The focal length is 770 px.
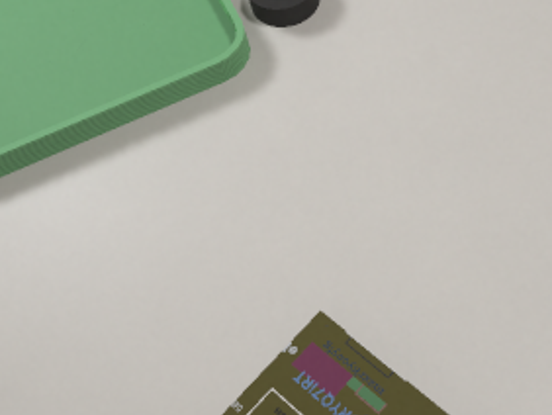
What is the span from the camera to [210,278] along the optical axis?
50.5cm

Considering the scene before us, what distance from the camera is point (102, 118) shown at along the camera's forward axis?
0.57 meters

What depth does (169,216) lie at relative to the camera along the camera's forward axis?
53.6 centimetres

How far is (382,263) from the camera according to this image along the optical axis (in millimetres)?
487

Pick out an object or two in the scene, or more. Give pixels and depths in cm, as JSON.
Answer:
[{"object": "tray", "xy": [65, 40], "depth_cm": 63.3}]

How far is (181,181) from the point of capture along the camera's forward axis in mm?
548

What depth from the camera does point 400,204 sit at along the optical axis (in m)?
0.51

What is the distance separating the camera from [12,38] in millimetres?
644
